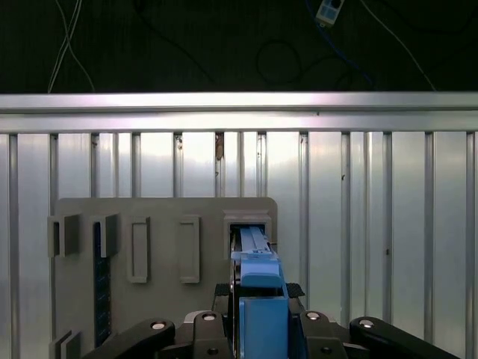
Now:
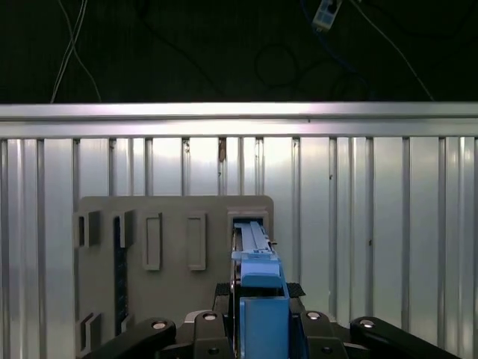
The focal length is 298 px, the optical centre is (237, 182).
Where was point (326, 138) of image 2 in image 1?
[338, 133]
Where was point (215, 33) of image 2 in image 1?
[215, 29]
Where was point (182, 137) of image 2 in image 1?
[174, 131]
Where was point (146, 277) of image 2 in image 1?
[133, 291]
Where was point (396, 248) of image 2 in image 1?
[418, 258]
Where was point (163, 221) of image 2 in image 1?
[151, 227]
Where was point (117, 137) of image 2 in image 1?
[100, 132]
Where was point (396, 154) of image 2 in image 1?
[417, 151]
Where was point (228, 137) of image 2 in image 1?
[226, 131]
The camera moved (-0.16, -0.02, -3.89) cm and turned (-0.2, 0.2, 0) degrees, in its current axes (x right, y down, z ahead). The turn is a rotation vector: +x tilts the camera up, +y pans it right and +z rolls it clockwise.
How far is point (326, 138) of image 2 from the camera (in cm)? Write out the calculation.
In image 1: (338, 133)
Lens distortion: small
Corrected for the turn = (338, 133) rotated by (0.2, -0.2, 0) degrees = (337, 132)
Parallax in x = 337 - 326 = 11 px
Pixels from centre = 337 - 237 = 100 px
Depth = (focal length * move right - pixels from centre * move ahead) / parallax = (298 * (-0.16) - 100 * (-3.89)) / 11 = (-47.68 - (-389)) / 11 = 341.32 / 11 = 31.0 cm
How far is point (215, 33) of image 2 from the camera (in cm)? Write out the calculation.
In image 1: (215, 29)
Lens distortion: small
Corrected for the turn = (215, 29) rotated by (0.2, -0.2, 0) degrees = (214, 28)
Parallax in y = 28 - 33 = -5 px, too small to triangulate
Estimated depth ≈ 114.4 cm
